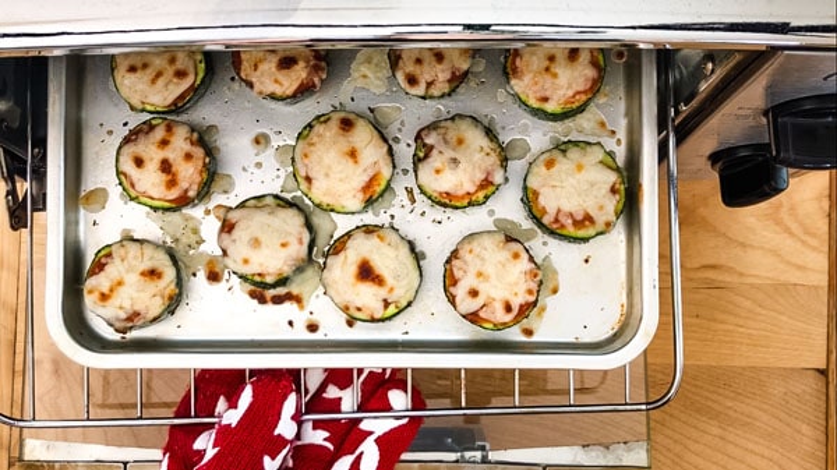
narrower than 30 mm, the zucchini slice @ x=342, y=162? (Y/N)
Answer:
N
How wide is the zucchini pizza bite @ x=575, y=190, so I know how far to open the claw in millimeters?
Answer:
65
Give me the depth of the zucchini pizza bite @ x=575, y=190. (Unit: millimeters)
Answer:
798
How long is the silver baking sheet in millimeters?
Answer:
397
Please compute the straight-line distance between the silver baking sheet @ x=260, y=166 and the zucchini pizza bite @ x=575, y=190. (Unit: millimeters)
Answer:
208
